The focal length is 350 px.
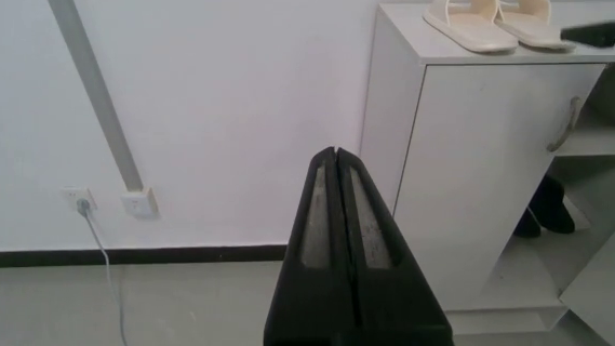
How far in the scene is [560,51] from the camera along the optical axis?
404mm

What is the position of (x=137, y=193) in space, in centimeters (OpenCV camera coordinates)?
(-37.6, 4.4, 77.5)

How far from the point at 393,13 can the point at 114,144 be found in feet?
1.87

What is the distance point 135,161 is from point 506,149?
68.5 cm

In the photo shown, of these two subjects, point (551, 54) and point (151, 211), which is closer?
point (551, 54)

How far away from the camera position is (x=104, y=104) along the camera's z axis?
2.131ft

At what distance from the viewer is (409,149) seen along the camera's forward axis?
461mm

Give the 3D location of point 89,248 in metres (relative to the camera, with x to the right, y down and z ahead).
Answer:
(-0.559, 0.192, 0.891)

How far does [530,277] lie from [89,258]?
3.585 ft

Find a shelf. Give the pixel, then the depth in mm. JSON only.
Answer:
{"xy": [611, 142], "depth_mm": 608}

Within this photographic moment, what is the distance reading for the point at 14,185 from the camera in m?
0.76

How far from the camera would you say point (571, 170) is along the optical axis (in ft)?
2.40

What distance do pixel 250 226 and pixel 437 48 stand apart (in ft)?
2.04

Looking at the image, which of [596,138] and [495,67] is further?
[596,138]

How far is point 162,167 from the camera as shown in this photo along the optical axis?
75.5cm

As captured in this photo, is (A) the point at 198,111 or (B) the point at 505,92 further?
(A) the point at 198,111

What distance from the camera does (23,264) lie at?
0.91 metres

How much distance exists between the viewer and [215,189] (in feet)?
2.63
